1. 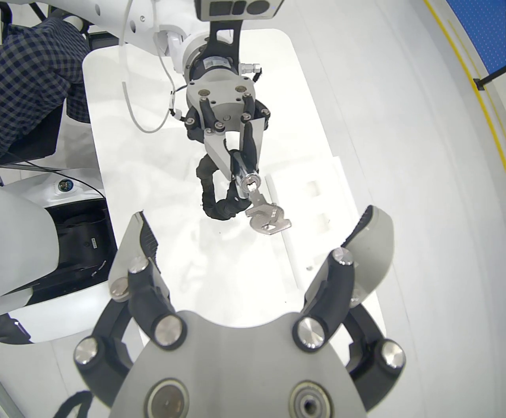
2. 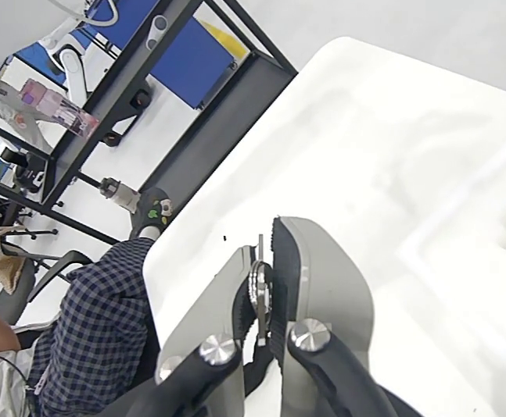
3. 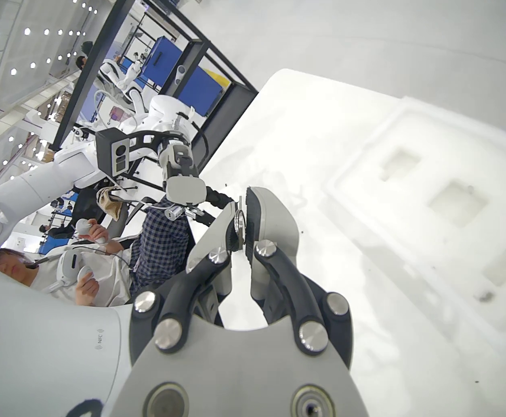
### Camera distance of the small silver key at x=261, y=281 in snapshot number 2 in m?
Close to 0.110 m.

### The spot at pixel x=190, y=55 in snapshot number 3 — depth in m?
Maybe 0.929 m.

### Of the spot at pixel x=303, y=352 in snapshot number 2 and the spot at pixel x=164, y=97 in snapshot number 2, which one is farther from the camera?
I'd go with the spot at pixel x=164, y=97 in snapshot number 2.

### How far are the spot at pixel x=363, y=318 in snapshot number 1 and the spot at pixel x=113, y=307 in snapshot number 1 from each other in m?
They're about 0.105 m apart.

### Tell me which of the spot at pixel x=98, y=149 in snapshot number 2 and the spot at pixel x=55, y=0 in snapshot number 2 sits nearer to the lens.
Pretty sure it's the spot at pixel x=55, y=0 in snapshot number 2.

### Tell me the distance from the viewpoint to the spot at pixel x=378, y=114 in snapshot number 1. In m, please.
It's about 1.354 m away.

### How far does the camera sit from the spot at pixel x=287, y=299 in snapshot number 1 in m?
Maybe 0.471 m.

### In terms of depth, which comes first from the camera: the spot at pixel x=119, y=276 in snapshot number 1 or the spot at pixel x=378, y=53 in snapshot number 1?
The spot at pixel x=119, y=276 in snapshot number 1 is closer to the camera.

